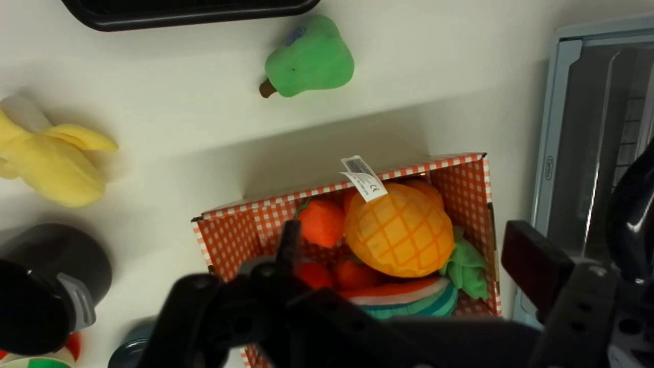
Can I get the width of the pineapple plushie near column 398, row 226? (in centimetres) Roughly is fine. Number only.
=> 9
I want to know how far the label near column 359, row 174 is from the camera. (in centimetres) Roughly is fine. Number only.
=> 30
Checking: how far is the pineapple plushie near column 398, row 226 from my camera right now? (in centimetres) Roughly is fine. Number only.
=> 30
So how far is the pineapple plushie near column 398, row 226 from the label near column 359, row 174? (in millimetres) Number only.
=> 53
